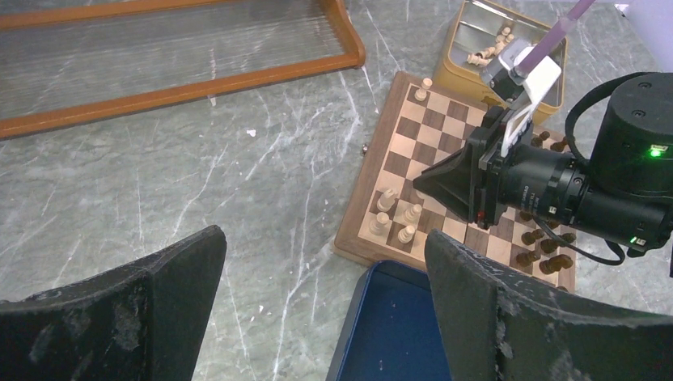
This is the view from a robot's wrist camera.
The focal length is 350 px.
- direct distance the surface at (157,51)–the surface at (176,130): 5.4 inches.
- nearest to cam (the surface at (230,369)|the surface at (154,102)): The surface at (230,369).
- sensor-to-surface at (176,130) distance: 17.5 inches.
- d(the surface at (592,99), the surface at (154,102)): 18.1 inches.
- the surface at (603,11) depth from viewpoint: 28.3 inches.
- closer to camera (the surface at (592,99) vs the surface at (157,51)): The surface at (592,99).
